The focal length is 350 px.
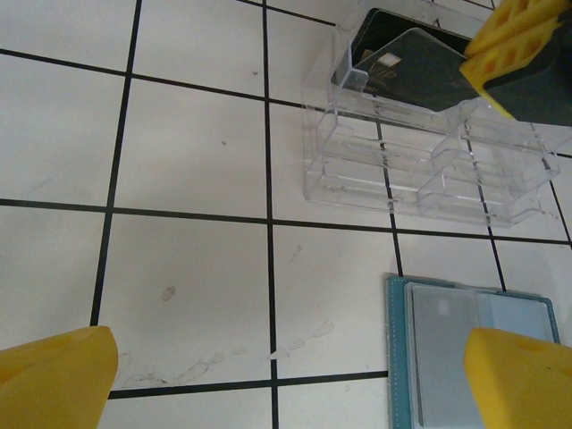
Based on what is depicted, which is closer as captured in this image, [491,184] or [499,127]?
[491,184]

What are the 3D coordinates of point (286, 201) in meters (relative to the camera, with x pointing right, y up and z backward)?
(0.001, 0.010, -0.249)

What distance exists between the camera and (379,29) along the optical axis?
8.21 inches

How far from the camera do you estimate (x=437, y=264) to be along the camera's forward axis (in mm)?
274

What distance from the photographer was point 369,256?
10.09 inches

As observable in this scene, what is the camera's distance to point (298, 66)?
296 millimetres

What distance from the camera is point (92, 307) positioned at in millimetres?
189

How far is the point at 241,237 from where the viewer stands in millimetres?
230

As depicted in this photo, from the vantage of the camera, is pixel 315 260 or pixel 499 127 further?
pixel 499 127

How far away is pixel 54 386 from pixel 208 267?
0.478ft

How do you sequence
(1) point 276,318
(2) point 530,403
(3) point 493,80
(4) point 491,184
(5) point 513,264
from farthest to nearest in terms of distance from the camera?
(4) point 491,184
(5) point 513,264
(1) point 276,318
(3) point 493,80
(2) point 530,403

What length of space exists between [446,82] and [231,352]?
0.211 metres

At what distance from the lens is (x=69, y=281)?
19.0cm

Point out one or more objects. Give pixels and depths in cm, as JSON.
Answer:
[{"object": "tray", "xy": [420, 170], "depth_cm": 30.0}]

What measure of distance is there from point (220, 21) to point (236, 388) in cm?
27.1

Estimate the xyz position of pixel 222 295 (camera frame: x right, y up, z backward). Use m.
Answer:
(-0.038, -0.048, -0.213)

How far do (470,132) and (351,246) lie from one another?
7.35 inches

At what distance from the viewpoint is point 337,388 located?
0.217 m
